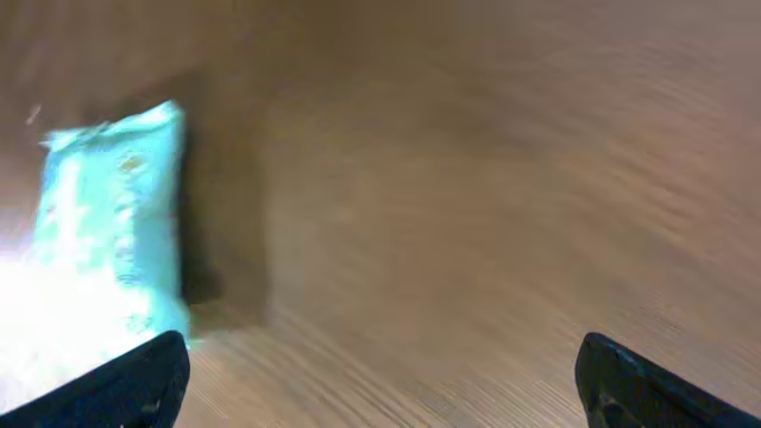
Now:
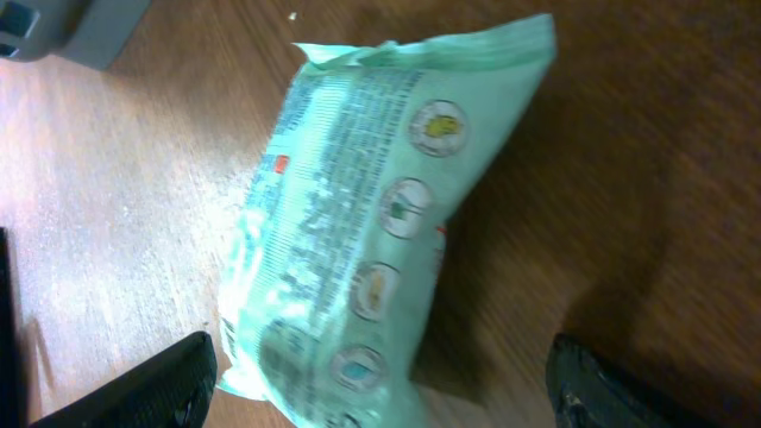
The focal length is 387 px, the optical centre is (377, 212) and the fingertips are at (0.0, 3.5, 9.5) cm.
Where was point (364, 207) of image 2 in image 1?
[104, 211]
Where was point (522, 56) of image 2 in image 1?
[164, 123]
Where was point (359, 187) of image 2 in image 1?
[100, 202]
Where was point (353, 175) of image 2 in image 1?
[95, 198]
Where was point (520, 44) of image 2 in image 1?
[162, 118]
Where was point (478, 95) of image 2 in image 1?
[149, 141]
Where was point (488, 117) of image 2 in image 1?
[157, 152]
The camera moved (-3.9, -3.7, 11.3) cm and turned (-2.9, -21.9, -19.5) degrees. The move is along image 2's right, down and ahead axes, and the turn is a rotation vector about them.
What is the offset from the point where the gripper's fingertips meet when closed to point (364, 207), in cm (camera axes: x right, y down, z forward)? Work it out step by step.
Match in image 1: (104, 211)
Lens distortion: small
Corrected for the turn = (104, 211) rotated by (2.9, 21.9, 19.5) degrees = (298, 139)
Shift in y = 139 - 207 = -68 px
Pixels from centre = 139 - 212 = -73 px
Depth = (focal length * move down - pixels from centre * move ahead) / shift = (387 * (-3.7) - (-73) * 11.3) / (-68) = (-1431.9 - (-824.9)) / (-68) = -607 / (-68) = 8.9 cm
Right of the camera = (x - centre x) * depth / focal length = (364 - 377) * 8.9 / 387 = -0.3 cm
Down from the camera = (y - centre y) * depth / focal length = (207 - 212) * 8.9 / 387 = -0.1 cm
Offset = (right, down, depth) - fingertips = (-0.3, -0.1, 8.9) - (0.0, 3.5, 9.5) = (-0.3, -3.6, -0.6) cm
Is that point where the fingertips would close? no
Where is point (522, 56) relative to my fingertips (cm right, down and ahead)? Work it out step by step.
Match in image 1: (164, 123)
Lens distortion: small
Corrected for the turn = (164, 123) rotated by (2.9, 21.9, 19.5) degrees = (365, 76)
Shift in x = 365 - 522 = -157 px
Pixels from centre = 365 - 377 = -12 px
Depth = (focal length * move right - pixels from centre * move ahead) / shift = (387 * (-3.9) - (-12) * 11.3) / (-157) = (-1509.3 - (-135.6)) / (-157) = -1373.7 / (-157) = 8.7 cm
Right of the camera = (x - centre x) * depth / focal length = (522 - 377) * 8.7 / 387 = 3.3 cm
Down from the camera = (y - centre y) * depth / focal length = (56 - 212) * 8.7 / 387 = -3.5 cm
Offset = (right, down, depth) - fingertips = (3.3, -3.5, 8.7) - (0.0, 3.5, 9.5) = (3.3, -7.0, -0.8) cm
Is that point where the fingertips would close? no
